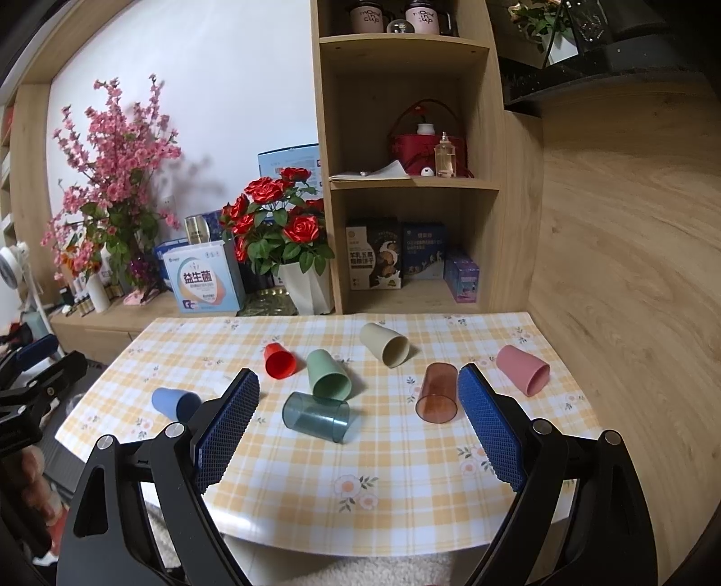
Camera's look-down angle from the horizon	26°
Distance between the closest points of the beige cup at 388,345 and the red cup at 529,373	18.9 centimeters
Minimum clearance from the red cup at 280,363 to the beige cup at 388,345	15.0 centimeters
